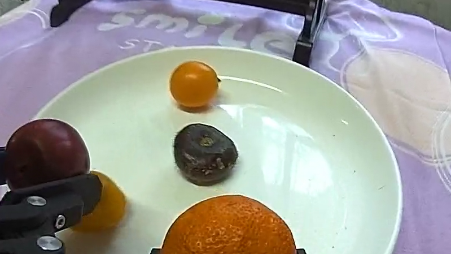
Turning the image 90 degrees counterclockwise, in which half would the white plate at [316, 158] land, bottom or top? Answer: top
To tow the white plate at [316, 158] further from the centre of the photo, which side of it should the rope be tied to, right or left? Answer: right
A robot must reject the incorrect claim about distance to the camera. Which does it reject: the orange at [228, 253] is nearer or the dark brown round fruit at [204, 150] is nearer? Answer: the dark brown round fruit is nearer
